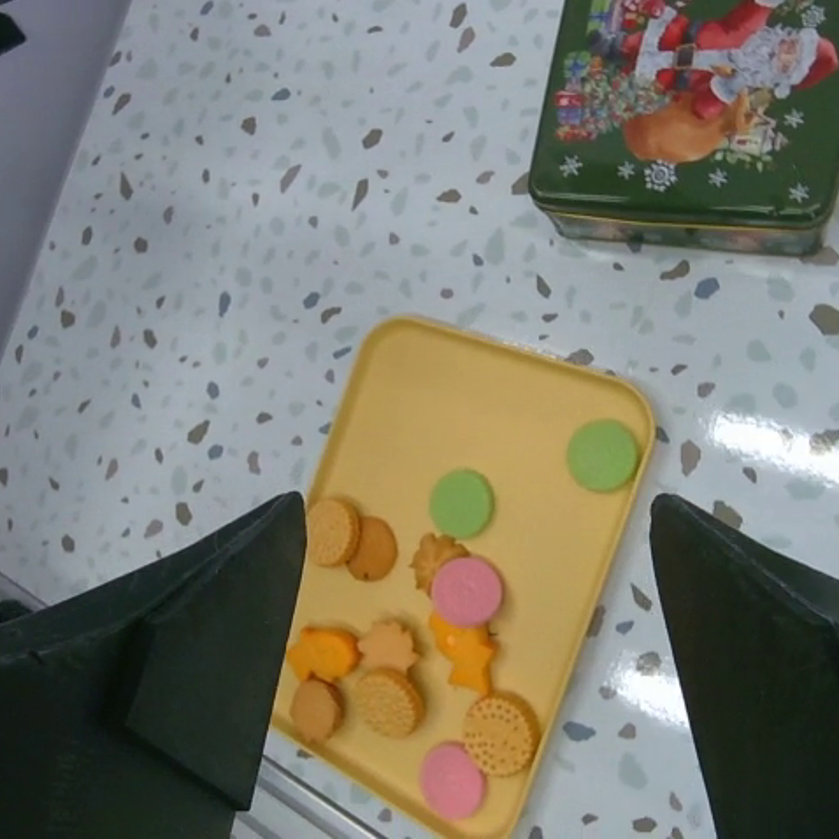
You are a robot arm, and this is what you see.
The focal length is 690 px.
[request] Quick check: the green cookie at (602,453) wider than 30 millimeters? Return a boolean.
[reply] true
[request] How far is the tray at (443,399) to the green tin at (697,127) in millimeters?
[reply] 230
